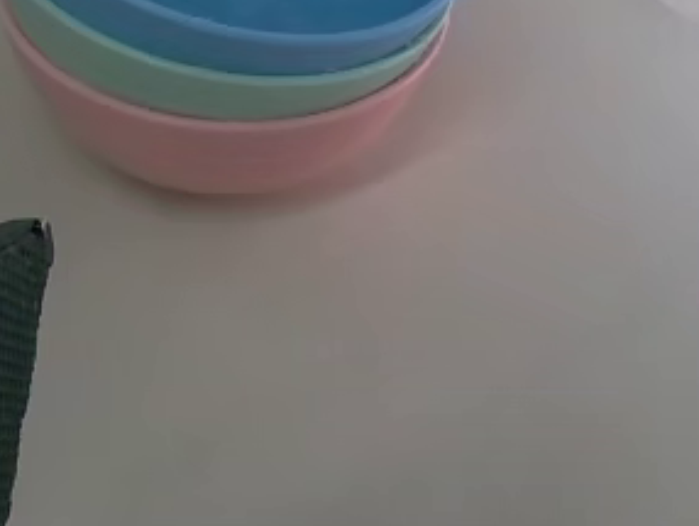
Q: Which one is farther, camera-wise: the spot at pixel [235, 228] or the spot at pixel [260, 101]?
A: The spot at pixel [235, 228] is farther.
Q: What is the distance between the camera and the spot at pixel [421, 260]?
A: Depth: 28 cm.
Q: Is the spot at pixel [301, 353] or the green bowl at [184, 69] the nearer one?
A: The green bowl at [184, 69] is closest.
Q: If I drew a straight line from the spot at pixel [235, 228] to the spot at pixel [301, 353], how long would it be?
A: Approximately 4 cm.
Q: What's the depth to the pink bowl at [221, 138]?
A: The pink bowl at [221, 138] sits about 23 cm away.
Q: the depth at the spot at pixel [299, 157]?
A: 25 cm.
Q: How distant is the spot at pixel [336, 397] from the green bowl at [184, 69]?
A: Best guess: 9 cm.
Q: Let me know the depth of the spot at pixel [189, 263].
A: About 26 cm from the camera.
